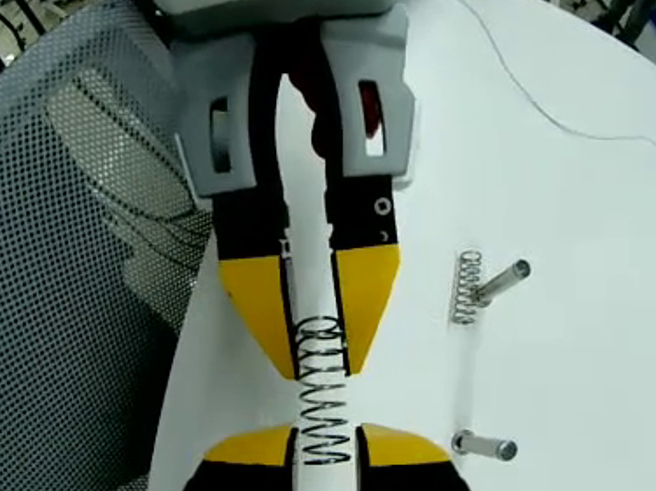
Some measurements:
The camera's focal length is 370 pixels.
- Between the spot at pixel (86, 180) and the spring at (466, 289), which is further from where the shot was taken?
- The spring at (466, 289)
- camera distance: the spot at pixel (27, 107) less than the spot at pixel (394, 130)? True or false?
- False
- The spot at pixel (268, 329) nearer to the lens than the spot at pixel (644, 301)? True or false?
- True
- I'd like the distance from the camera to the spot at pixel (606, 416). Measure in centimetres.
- Approx. 20.9 centimetres
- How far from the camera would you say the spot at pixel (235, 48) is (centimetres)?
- Approx. 11.0 centimetres
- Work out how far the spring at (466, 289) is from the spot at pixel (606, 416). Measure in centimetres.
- Approx. 16.9 centimetres
